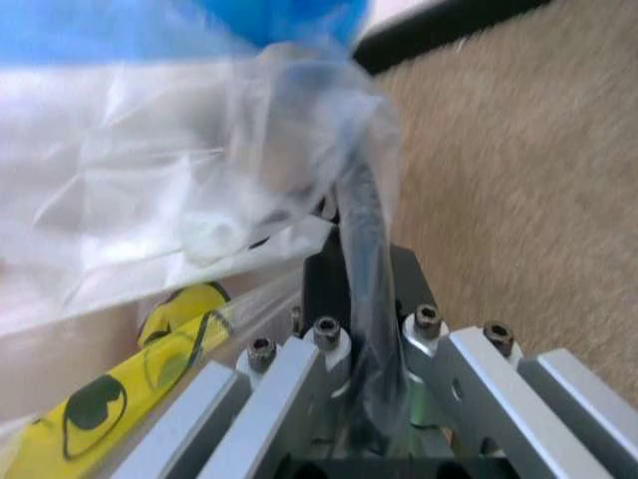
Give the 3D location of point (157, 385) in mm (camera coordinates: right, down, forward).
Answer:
(-63, 42, 126)

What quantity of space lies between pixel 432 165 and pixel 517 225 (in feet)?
0.333

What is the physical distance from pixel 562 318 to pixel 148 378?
30.9 centimetres

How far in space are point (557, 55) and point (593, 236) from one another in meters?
0.154

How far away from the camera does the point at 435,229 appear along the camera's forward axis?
34.7 centimetres

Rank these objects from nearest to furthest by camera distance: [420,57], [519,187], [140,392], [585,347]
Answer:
[140,392]
[585,347]
[519,187]
[420,57]

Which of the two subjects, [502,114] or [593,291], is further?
[502,114]

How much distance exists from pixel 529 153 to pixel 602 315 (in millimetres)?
131

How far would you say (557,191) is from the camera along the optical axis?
30.4cm

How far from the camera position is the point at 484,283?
1.008ft

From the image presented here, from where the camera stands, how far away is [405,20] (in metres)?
0.374

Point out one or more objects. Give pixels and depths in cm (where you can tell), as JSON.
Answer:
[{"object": "garbage bag", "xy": [179, 181]}, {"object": "carpet", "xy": [519, 181], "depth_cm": 32.2}]

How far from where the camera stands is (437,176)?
365 millimetres

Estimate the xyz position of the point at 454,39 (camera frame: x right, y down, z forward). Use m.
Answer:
(0.163, -0.181, 0.384)

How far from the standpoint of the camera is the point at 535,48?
1.145 feet

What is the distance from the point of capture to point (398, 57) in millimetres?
408

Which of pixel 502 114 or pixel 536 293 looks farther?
pixel 502 114

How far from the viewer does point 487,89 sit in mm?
363
